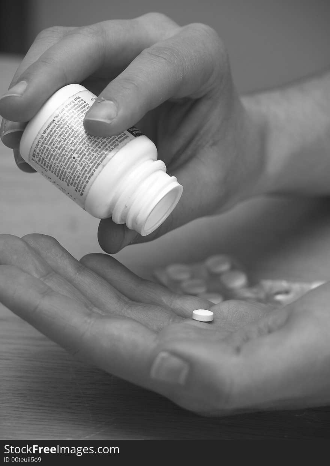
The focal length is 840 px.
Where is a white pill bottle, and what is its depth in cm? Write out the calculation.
Pixel: (99, 164)
Edge pixels: (35, 116), (168, 216)
Span in the image = sqrt((168 - 35)^2 + (216 - 116)^2) = 166 px
True span: about 7.2 cm
Distance = focal length * true span / span in the image = 840 * 7.2 / 166 = 36.4 cm
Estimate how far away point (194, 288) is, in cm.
46.5
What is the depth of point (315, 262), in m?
0.496
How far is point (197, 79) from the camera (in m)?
0.428
